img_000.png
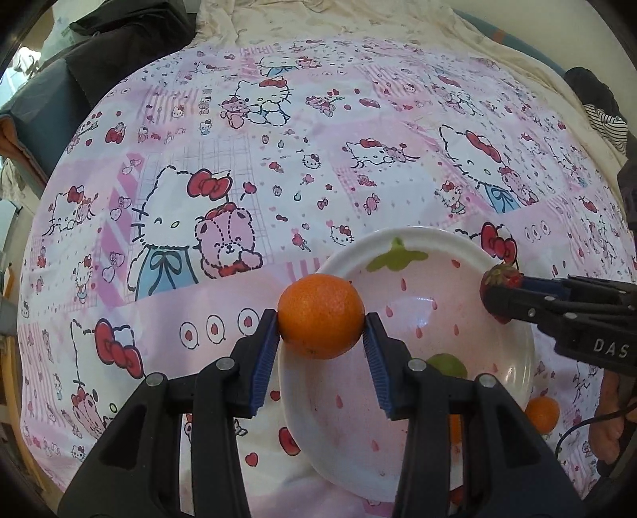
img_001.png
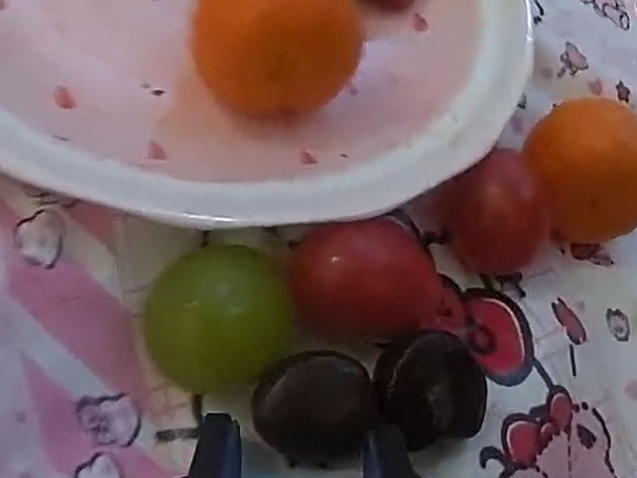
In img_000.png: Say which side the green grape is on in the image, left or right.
Right.

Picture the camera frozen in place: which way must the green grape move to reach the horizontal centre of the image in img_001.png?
Right.

